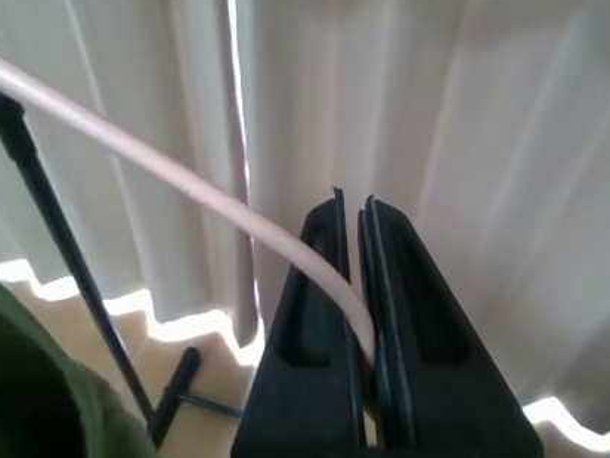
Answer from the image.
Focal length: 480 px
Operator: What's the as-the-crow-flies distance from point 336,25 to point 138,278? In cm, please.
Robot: ~74.6 cm
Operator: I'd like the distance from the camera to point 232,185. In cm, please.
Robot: ~76.4 cm
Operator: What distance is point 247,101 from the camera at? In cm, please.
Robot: ~64.7 cm
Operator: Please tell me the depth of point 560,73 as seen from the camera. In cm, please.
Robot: ~54.4 cm
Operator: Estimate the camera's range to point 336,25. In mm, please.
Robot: ~561 mm
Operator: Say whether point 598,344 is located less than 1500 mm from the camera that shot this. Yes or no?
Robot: yes
